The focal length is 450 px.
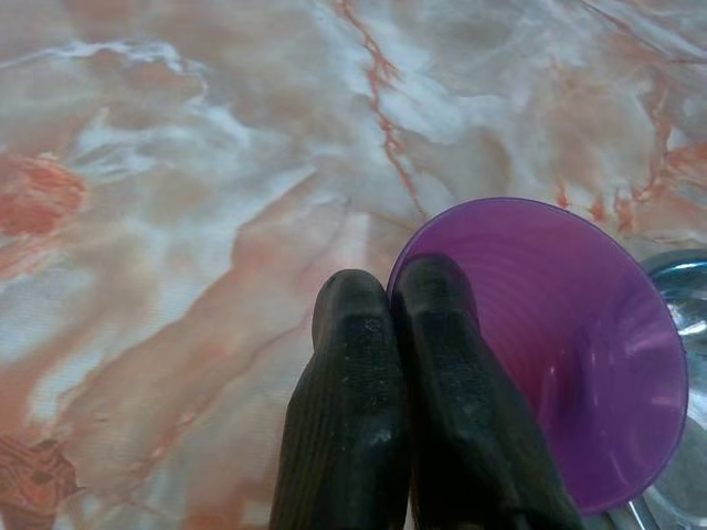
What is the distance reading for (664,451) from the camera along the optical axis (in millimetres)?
103

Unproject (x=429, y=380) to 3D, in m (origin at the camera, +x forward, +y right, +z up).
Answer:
(0.063, 0.010, -0.017)

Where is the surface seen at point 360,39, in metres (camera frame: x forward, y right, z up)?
(0.296, 0.004, 0.150)

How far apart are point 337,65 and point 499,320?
20.5 cm

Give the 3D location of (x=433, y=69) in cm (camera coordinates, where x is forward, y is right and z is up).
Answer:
(29.6, 5.3, 13.0)

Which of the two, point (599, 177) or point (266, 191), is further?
point (599, 177)

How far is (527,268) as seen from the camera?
0.439 feet

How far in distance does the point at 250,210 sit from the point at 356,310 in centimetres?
14.5

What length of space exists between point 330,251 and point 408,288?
120 mm

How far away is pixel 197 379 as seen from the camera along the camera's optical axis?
0.551 ft

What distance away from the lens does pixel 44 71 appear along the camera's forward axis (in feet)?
0.742

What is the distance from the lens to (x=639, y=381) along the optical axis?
11.7 cm

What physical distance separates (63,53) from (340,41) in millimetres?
159

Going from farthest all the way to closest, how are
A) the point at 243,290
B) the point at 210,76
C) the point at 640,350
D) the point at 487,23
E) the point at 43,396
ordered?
the point at 487,23
the point at 210,76
the point at 243,290
the point at 43,396
the point at 640,350

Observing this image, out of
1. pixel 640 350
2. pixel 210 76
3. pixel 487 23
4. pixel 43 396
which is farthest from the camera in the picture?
pixel 487 23

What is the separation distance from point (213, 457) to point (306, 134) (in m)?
0.165

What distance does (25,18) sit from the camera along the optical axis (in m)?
0.242

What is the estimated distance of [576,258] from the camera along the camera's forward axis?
129 mm

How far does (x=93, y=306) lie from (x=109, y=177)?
6.5 centimetres

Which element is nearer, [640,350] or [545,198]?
[640,350]

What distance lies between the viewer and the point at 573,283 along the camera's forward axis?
131 mm

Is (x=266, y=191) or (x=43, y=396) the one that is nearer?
(x=43, y=396)

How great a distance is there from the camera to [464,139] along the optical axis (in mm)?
267
